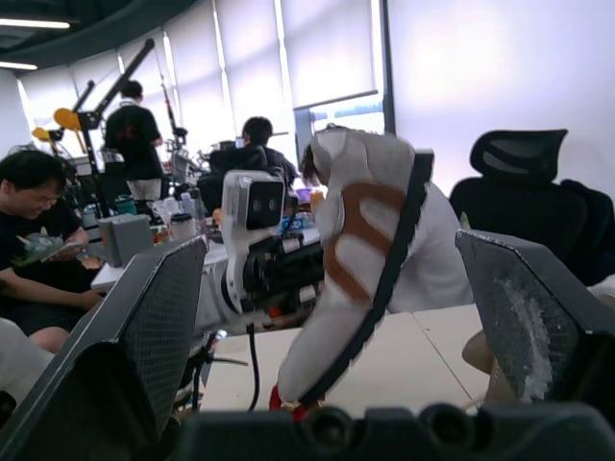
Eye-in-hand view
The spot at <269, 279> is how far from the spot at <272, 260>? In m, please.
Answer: 0.014 m.
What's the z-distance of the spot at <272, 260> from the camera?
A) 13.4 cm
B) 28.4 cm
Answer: B
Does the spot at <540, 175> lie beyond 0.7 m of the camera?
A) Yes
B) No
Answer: A
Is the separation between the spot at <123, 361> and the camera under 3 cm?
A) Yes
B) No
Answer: B
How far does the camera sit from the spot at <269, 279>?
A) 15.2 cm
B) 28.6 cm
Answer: B
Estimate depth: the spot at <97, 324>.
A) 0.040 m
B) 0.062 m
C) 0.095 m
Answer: B
